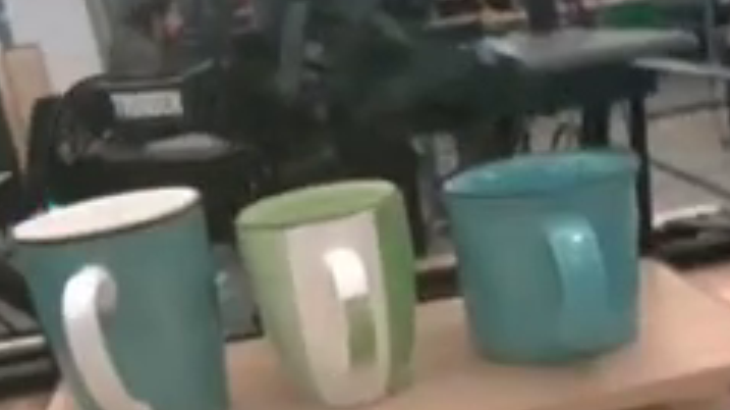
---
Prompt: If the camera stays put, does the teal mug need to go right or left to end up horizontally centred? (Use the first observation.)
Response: left

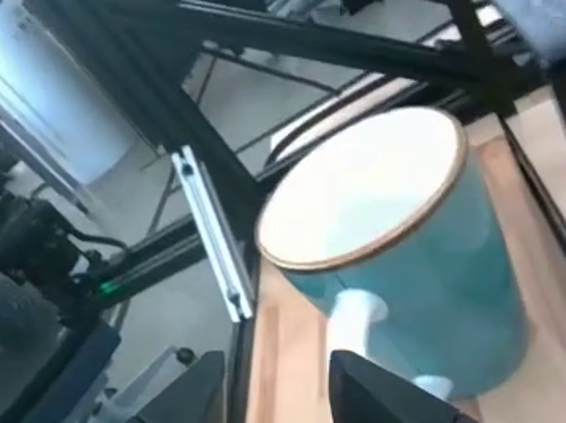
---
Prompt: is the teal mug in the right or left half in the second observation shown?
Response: right

